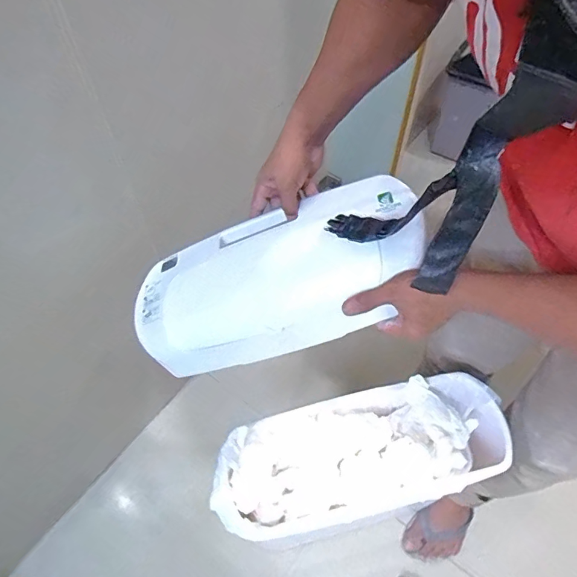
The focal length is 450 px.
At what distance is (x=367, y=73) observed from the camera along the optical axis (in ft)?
1.669

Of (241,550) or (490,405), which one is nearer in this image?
(490,405)

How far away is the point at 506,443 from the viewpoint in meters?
0.653

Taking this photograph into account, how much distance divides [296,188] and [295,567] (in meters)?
0.797

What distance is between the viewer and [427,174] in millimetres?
1720

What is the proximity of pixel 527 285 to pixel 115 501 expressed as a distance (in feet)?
3.100

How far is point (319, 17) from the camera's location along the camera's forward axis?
0.825 m

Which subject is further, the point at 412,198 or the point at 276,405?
the point at 276,405

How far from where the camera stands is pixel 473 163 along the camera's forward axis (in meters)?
0.327

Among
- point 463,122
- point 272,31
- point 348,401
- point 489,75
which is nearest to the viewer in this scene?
point 489,75

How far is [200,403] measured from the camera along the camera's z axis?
1.106 m

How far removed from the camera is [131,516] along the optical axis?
3.166 ft

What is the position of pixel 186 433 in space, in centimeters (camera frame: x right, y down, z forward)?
(-24.3, 34.5, 106.8)

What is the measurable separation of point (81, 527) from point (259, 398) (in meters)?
0.462

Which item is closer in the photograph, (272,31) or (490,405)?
(490,405)

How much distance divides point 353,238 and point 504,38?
0.280m

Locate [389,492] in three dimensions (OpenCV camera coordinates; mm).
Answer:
(140, 282, 622)

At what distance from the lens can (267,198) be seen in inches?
24.95

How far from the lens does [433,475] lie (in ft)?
2.023

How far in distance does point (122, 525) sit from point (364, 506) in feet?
1.969

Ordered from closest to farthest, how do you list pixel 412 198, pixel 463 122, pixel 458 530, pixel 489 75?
pixel 489 75
pixel 412 198
pixel 458 530
pixel 463 122

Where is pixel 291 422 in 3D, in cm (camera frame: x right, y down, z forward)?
(0.4, 20.2, 68.0)

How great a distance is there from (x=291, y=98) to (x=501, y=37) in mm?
687
